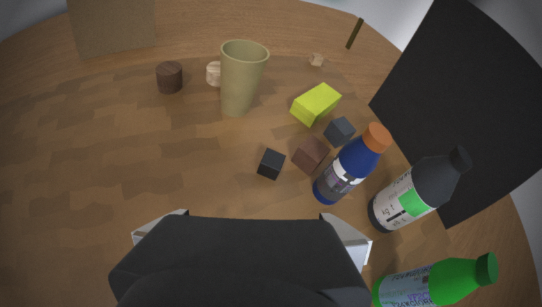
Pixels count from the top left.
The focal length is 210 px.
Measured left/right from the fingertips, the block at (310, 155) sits 2.6 in to the right.
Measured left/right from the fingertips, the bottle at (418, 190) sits 7.1 in to the right.
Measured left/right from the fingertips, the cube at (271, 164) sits 0.6 in to the right.
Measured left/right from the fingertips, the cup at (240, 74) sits 1.0 in to the left.
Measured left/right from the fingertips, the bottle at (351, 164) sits 3.8 in to the right.
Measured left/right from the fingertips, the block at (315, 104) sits 3.5 in to the right.
